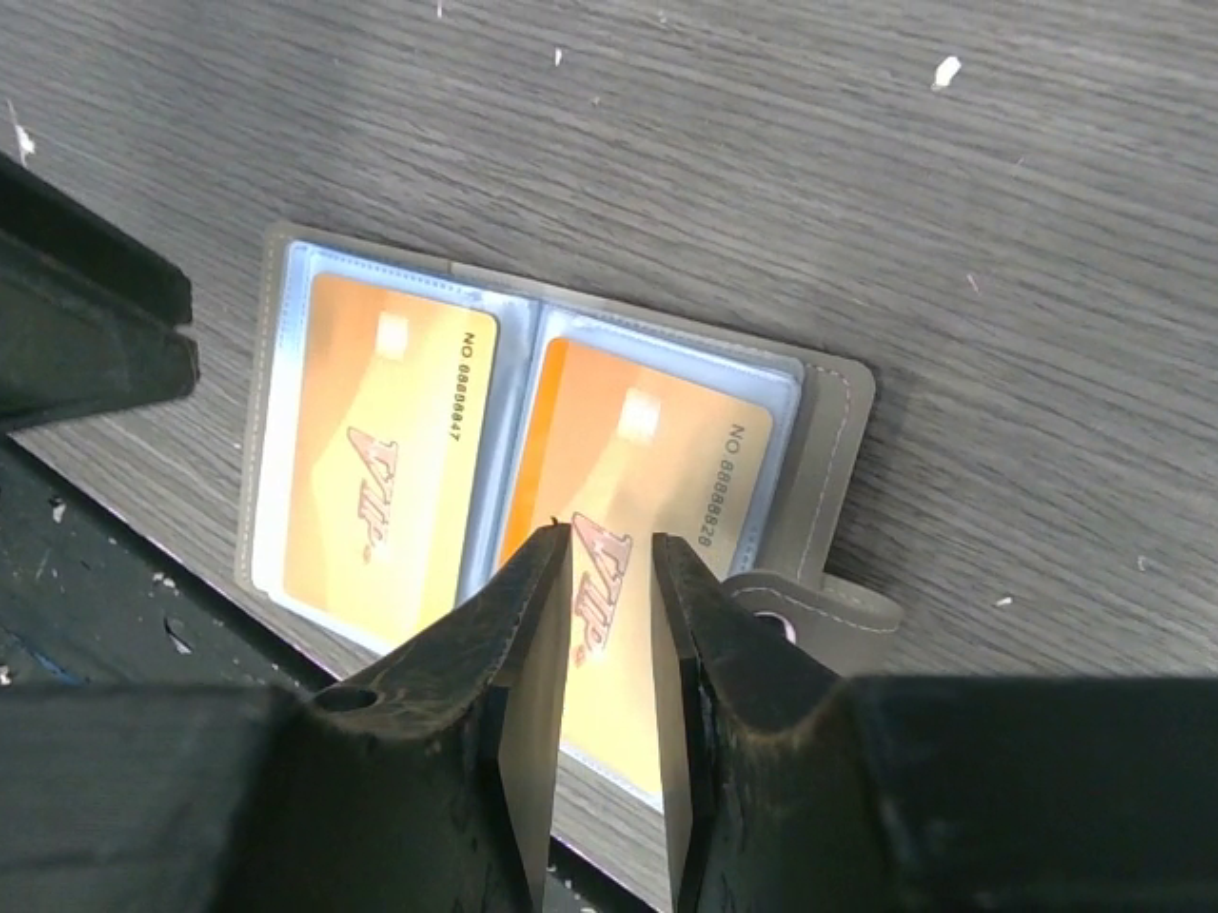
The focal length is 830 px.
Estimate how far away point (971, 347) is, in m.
0.149
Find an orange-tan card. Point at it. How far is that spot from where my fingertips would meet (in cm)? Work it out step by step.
Where the fingertips would meet: at (602, 553), depth ~ 14.9 cm
Orange-tan card: at (398, 347), depth ~ 19.1 cm
Forward = object depth - fingertip depth = 19.1 - 14.9 = 4.2 cm
Right of the fingertips ~ -4.8 cm
Down from the fingertips ~ -4.3 cm
Total distance = sqrt(forward**2 + right**2 + down**2) = sqrt(4.2**2 + (-4.8)**2 + (-4.3)**2) = 7.7 cm
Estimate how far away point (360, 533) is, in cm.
20.4
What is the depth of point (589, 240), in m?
0.180
